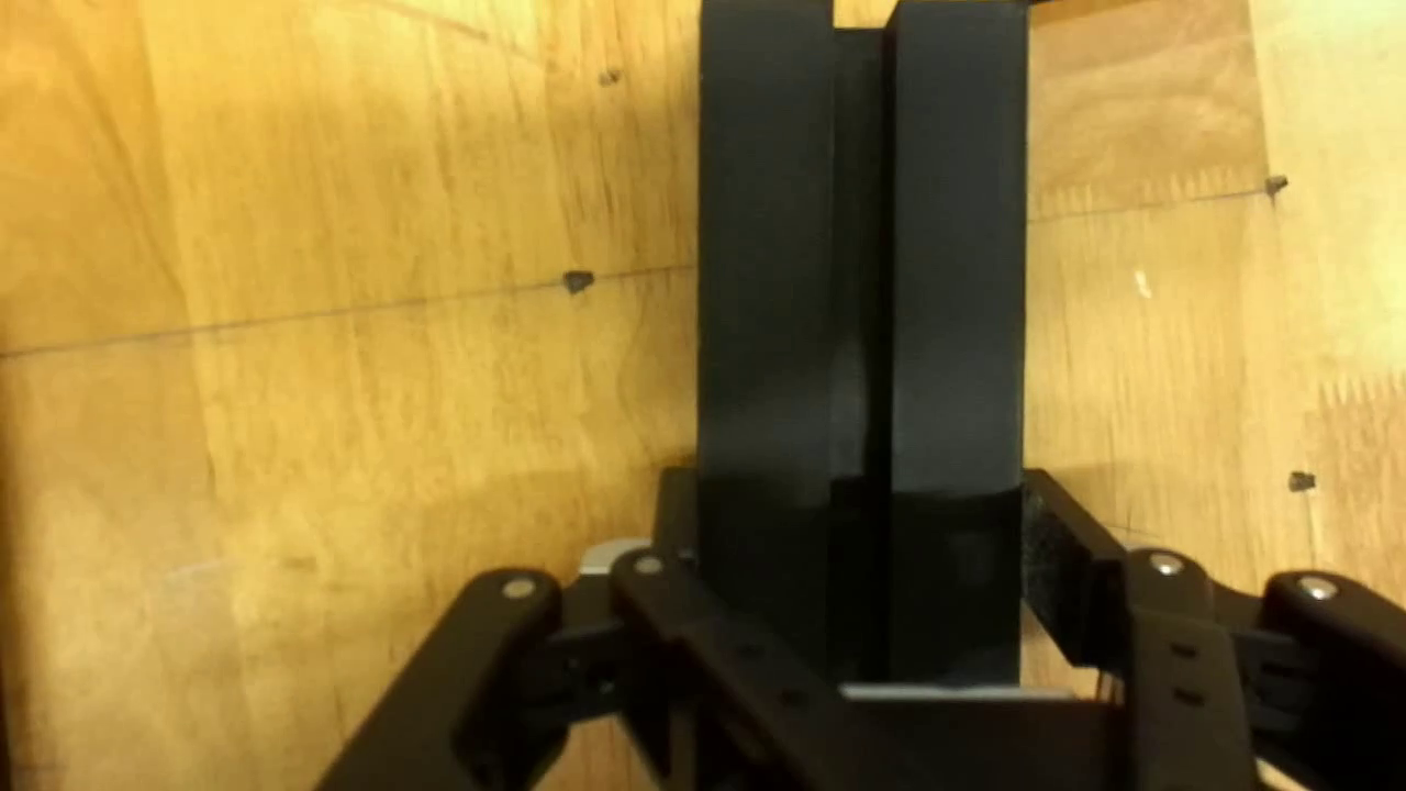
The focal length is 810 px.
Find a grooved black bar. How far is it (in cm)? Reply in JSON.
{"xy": [959, 42], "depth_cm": 14.9}
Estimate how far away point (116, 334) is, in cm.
16.1
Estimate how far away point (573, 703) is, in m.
0.115
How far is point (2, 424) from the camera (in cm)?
16.0
